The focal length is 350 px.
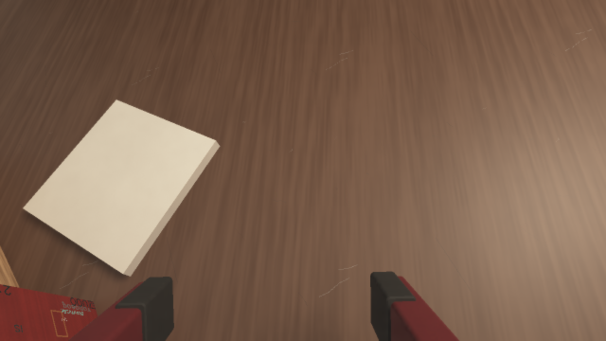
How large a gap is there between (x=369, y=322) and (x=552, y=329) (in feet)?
0.282

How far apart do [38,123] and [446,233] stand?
0.324 meters

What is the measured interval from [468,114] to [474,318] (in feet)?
0.410

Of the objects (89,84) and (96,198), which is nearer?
(96,198)

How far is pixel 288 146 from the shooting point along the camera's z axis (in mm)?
239

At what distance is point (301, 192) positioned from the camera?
0.222m

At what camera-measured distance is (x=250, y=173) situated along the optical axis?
0.234m

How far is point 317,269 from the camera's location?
0.198 m

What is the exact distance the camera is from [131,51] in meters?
0.313

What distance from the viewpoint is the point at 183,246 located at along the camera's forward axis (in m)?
0.218

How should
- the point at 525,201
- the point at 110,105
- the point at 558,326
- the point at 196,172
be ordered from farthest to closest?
the point at 110,105 > the point at 196,172 > the point at 525,201 > the point at 558,326

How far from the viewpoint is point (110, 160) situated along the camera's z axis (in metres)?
0.250

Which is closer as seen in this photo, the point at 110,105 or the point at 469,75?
the point at 469,75

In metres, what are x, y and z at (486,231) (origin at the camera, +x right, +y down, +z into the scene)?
(0.101, 0.034, 0.192)

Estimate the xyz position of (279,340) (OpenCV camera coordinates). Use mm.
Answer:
(-12, 90, 184)

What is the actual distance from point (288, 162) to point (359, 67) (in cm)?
9.3

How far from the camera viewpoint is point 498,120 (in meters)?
0.222
